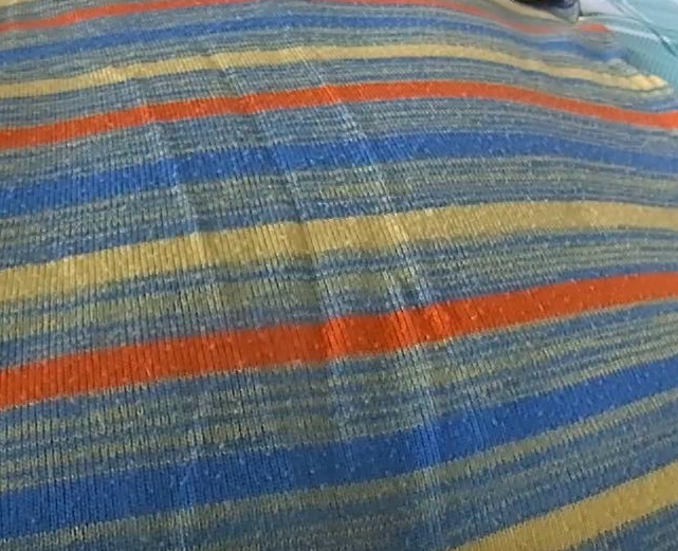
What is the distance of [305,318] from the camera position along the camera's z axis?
13.0 centimetres

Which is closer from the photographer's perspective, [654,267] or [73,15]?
[654,267]

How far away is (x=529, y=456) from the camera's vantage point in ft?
0.395

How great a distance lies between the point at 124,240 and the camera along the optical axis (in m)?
0.135

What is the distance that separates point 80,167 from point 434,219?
0.087 meters

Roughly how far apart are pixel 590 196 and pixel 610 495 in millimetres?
96

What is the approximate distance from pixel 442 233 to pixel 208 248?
0.186 feet

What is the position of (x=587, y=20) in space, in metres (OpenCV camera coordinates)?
(0.139, -0.135, 0.311)

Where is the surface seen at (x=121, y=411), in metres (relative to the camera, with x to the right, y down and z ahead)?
(-0.037, 0.023, 0.106)

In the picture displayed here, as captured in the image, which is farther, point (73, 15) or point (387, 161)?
point (73, 15)

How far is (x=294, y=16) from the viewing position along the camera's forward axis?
226 millimetres

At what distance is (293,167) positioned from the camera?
162 mm

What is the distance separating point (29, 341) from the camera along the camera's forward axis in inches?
4.43

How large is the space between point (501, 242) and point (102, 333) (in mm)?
98

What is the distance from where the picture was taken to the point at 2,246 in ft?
0.418

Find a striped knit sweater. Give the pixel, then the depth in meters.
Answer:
(204,282), 0.131 meters

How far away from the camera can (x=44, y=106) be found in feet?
0.545

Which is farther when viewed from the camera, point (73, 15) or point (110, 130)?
point (73, 15)
